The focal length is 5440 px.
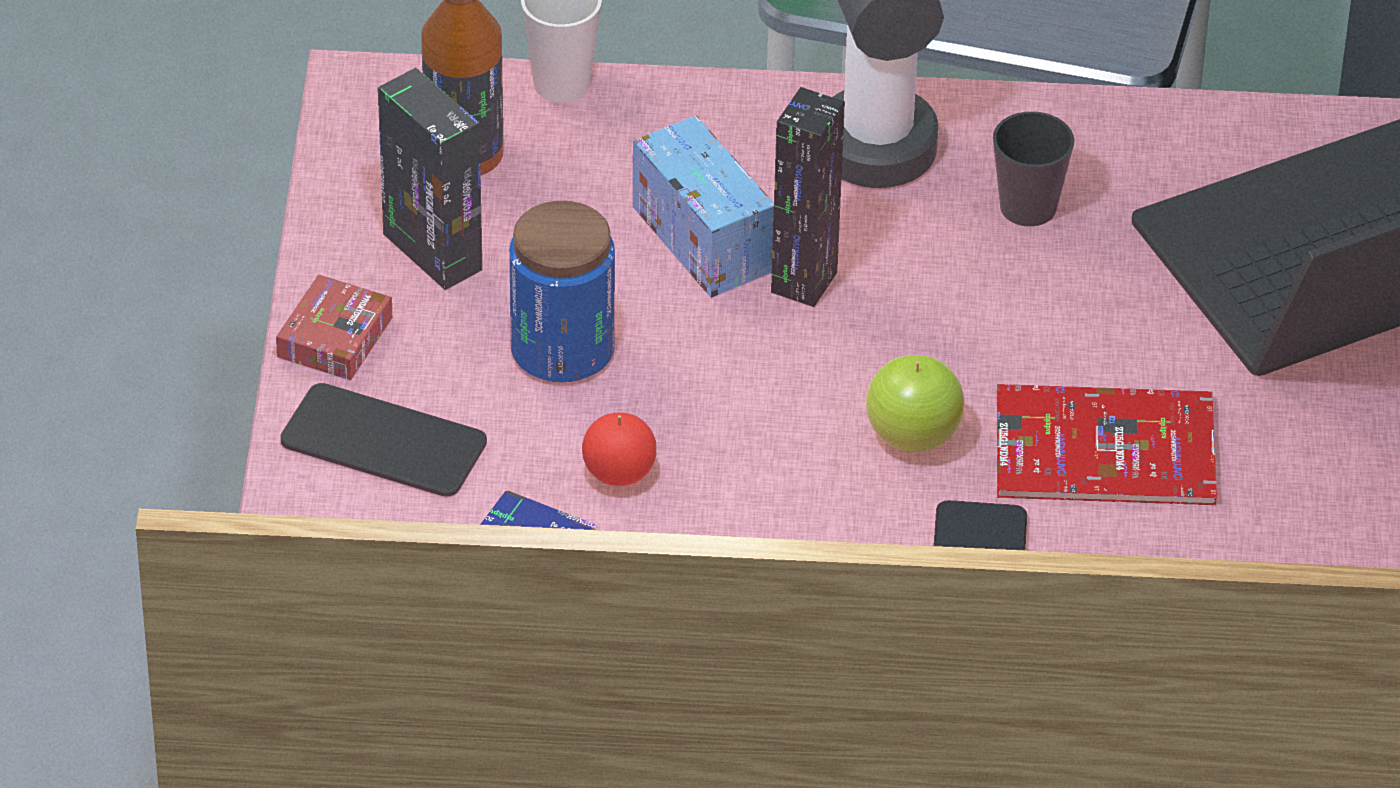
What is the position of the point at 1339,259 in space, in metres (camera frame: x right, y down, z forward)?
(0.523, -0.110, 4.455)

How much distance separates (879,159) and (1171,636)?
91.3 centimetres

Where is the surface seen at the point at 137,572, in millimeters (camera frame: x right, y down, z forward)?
(-585, 186, 5659)

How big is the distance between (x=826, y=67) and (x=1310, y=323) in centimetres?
174.0

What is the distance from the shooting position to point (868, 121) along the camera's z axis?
473.4 cm

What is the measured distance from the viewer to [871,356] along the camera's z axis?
181.80 inches

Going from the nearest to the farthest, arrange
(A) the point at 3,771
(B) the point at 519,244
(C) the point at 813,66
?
(B) the point at 519,244, (A) the point at 3,771, (C) the point at 813,66

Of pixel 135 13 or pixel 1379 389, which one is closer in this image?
pixel 1379 389

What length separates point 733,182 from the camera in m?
4.649

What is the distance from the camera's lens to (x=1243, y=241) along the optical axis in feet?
15.438

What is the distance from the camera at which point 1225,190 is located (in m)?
4.750

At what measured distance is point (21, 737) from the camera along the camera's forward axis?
5498 mm

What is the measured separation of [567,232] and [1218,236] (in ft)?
1.937

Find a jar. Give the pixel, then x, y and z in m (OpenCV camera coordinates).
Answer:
(562, 291), at (-0.114, -0.085, 4.506)

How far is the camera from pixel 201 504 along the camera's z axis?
5729 millimetres

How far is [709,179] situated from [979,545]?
0.427 metres

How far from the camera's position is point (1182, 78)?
19.787 ft

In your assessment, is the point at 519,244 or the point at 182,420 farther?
the point at 182,420
